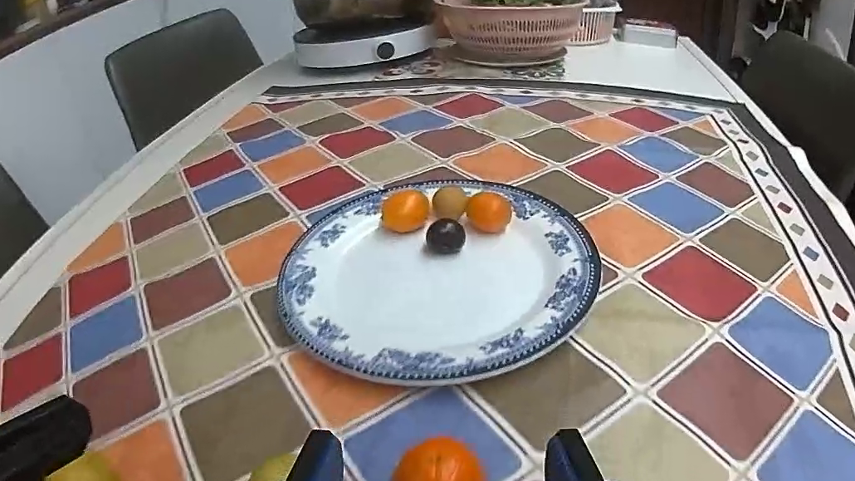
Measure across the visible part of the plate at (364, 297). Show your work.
True span ≈ 21.2 cm
Opposite edges: (277, 301), (600, 264)
Apparent span = √((600 - 277)² + (301 - 264)²) = 325 px
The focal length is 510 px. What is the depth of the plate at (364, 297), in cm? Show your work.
Distance from the camera = focal length × true span / apparent span = 510 × 21.2 / 325 = 33.3 cm
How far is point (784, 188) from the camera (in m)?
0.427
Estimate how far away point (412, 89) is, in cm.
66.5
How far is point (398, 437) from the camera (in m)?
0.255
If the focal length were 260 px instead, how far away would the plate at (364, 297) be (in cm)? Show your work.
Distance from the camera = focal length × true span / apparent span = 260 × 21.2 / 325 = 17.0 cm
